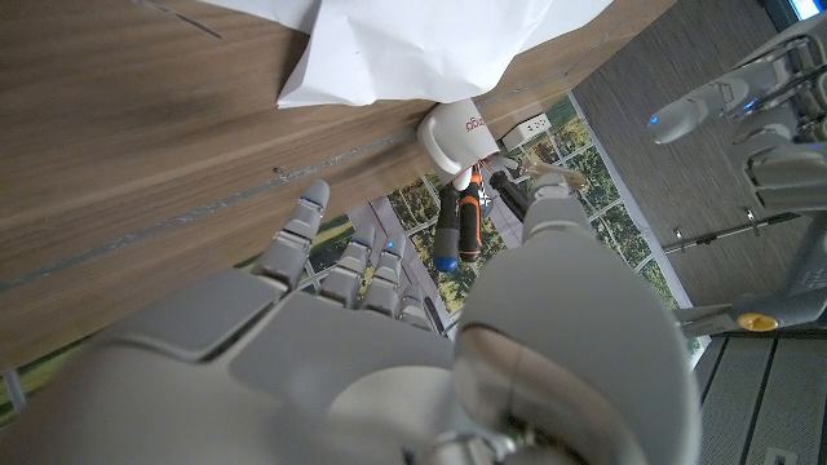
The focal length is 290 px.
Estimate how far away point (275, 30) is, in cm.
16.4
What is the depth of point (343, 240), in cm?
61.0
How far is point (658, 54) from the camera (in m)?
1.458
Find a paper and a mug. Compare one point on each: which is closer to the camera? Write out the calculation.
Paper: pixel (403, 49), depth ≈ 21.6 cm
Mug: pixel (458, 141), depth ≈ 37.3 cm
Depths: 21.6 < 37.3
Answer: paper
